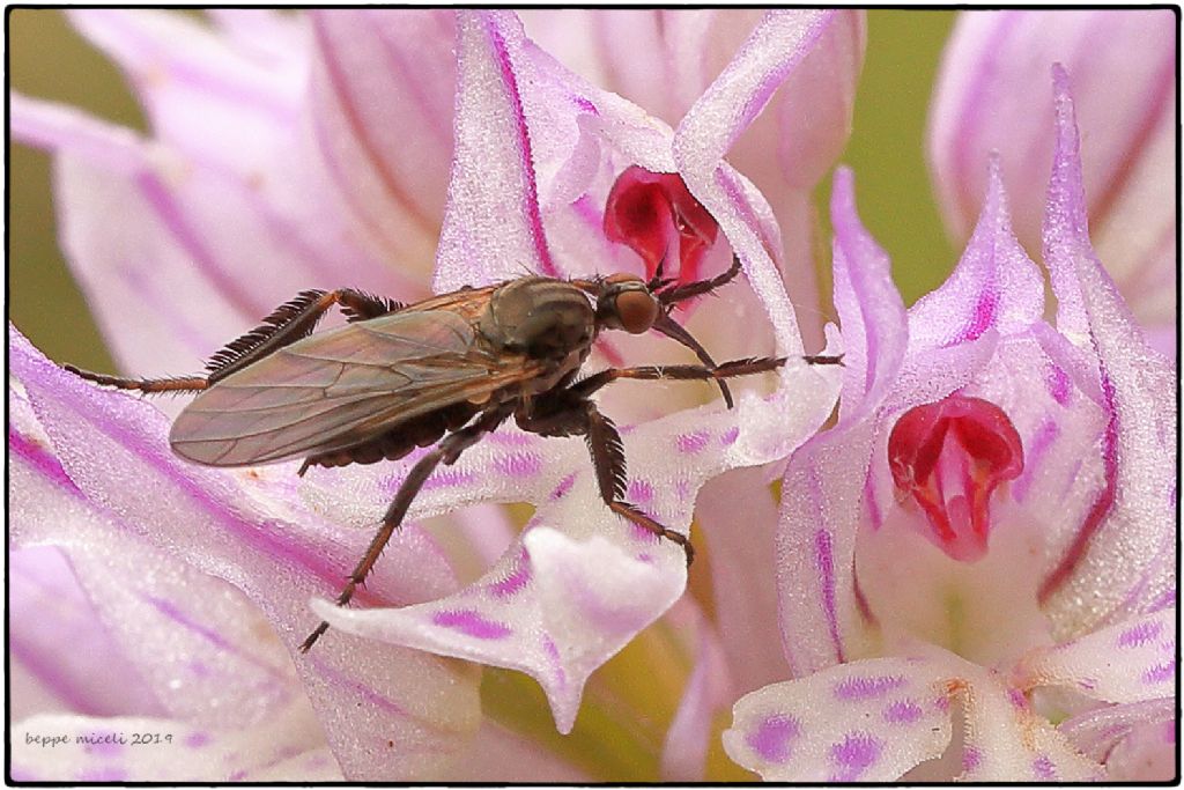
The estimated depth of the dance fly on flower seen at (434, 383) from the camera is 5.2 centimetres.
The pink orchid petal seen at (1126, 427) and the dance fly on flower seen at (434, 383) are 1.4 centimetres apart.
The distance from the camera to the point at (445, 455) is 4.8 centimetres.
